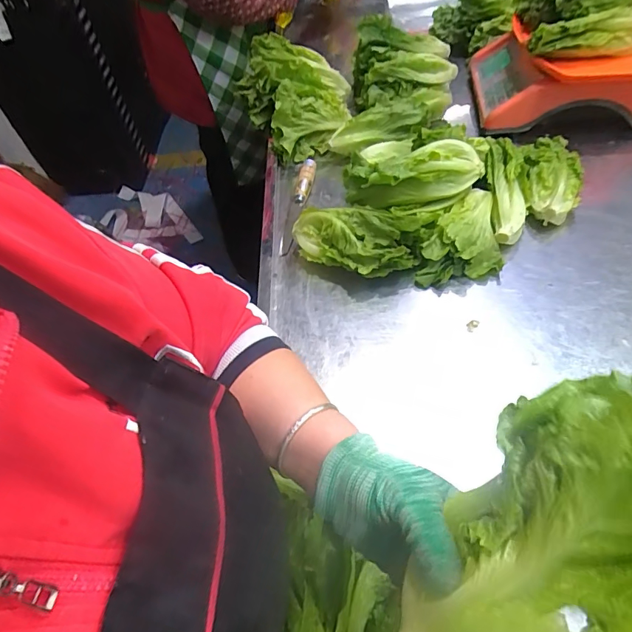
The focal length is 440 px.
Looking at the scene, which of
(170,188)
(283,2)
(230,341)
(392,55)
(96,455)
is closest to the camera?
(96,455)

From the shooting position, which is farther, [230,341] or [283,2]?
[283,2]

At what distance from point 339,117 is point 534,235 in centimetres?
39.8

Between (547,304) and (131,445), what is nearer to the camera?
(131,445)

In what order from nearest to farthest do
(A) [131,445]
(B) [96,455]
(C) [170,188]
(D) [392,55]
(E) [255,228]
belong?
(B) [96,455] < (A) [131,445] < (D) [392,55] < (E) [255,228] < (C) [170,188]

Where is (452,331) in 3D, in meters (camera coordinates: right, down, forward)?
(0.179, 0.020, 0.578)

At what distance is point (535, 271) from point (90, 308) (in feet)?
1.90

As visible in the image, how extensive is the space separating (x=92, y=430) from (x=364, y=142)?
685 mm

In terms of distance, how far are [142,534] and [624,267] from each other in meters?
0.66

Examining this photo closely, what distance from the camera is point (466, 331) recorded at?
1.884 ft

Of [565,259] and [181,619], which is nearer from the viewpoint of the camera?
[181,619]

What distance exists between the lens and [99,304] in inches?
8.61

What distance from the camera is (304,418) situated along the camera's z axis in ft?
1.06

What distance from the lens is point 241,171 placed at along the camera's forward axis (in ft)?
4.19

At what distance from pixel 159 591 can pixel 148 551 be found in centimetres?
1.8

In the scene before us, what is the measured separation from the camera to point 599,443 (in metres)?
0.19

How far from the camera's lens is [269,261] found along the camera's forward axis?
65.1 cm

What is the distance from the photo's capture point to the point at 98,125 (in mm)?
1839

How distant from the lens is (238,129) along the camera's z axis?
3.834 feet

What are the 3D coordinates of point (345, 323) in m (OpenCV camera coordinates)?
(0.040, 0.010, 0.587)

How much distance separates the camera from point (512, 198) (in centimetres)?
64.1

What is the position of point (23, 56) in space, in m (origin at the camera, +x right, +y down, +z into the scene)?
(-1.052, -0.935, 1.590)

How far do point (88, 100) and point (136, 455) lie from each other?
6.516 ft
